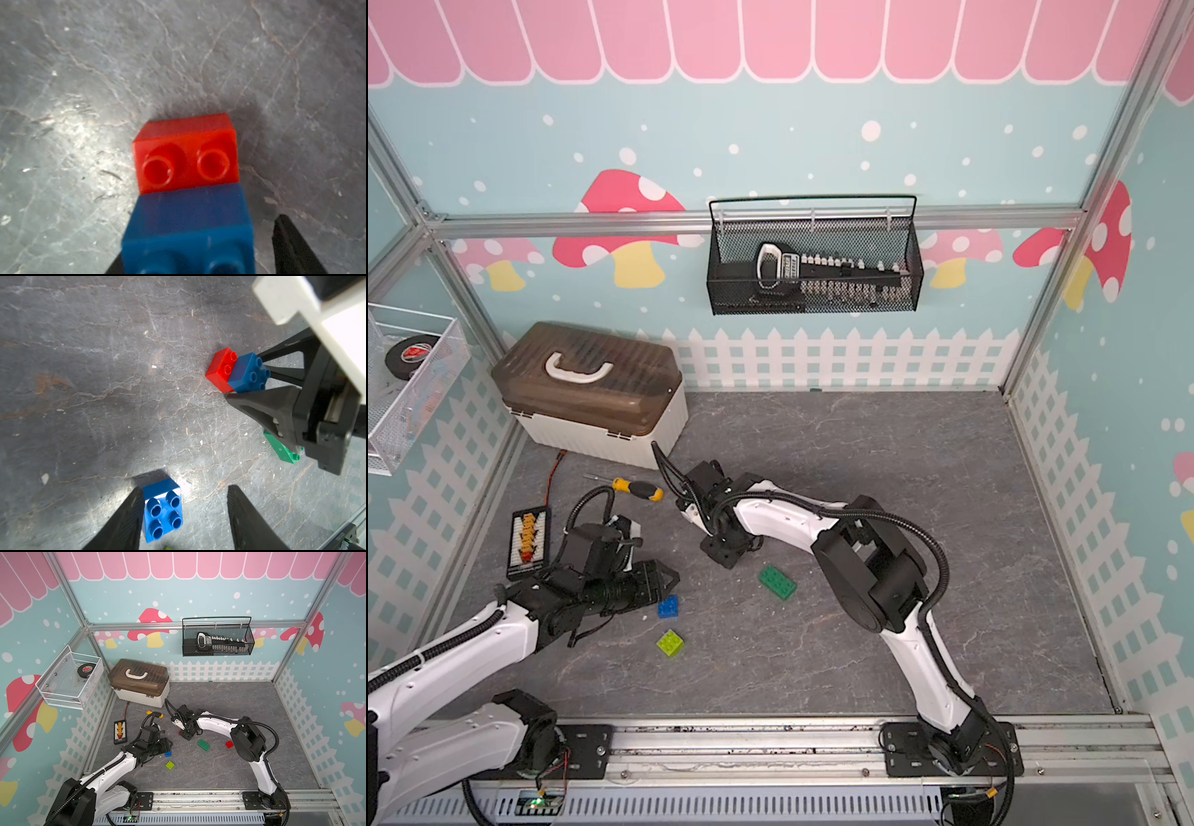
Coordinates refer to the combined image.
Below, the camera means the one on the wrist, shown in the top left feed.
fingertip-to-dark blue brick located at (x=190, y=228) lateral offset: 0.6 cm to the left
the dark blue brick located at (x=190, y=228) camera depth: 6.0 cm
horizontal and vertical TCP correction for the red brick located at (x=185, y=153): 0.9 cm to the left, 4.1 cm up
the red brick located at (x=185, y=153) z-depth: 7.5 cm
